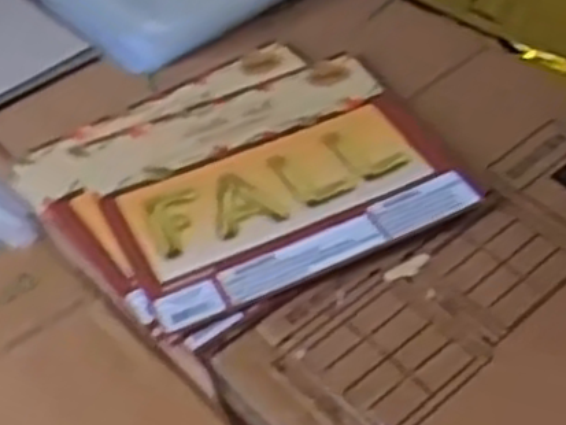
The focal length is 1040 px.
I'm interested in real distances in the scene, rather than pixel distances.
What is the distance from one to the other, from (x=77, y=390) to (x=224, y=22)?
344mm

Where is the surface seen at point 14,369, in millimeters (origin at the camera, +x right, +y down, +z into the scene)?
(-134, 78, 526)

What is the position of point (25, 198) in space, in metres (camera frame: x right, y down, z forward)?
(-0.154, -0.009, 0.626)

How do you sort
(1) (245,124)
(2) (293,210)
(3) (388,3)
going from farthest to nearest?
1. (3) (388,3)
2. (1) (245,124)
3. (2) (293,210)

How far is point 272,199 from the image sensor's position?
0.608 m

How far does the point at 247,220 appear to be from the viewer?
0.598m

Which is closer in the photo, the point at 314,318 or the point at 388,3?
the point at 314,318

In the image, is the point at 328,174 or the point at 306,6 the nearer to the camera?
the point at 328,174

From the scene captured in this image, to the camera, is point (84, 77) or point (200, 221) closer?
point (200, 221)

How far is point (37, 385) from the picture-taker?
518 mm

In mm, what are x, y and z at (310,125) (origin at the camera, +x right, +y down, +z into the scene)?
(18, -56, 660)

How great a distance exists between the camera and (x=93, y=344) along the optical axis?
54.2cm

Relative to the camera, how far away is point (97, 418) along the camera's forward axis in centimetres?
50.4

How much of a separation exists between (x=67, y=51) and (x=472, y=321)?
358mm

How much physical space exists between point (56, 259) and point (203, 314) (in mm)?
95

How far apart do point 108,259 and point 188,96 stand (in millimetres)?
153

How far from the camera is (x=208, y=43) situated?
74.5cm

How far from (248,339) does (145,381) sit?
0.058m

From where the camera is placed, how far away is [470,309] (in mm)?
563

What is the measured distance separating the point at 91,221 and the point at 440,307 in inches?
8.02

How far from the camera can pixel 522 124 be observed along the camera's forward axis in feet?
2.193

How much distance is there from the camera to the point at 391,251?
1.912 feet

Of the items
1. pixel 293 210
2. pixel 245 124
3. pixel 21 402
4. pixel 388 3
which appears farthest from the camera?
pixel 388 3
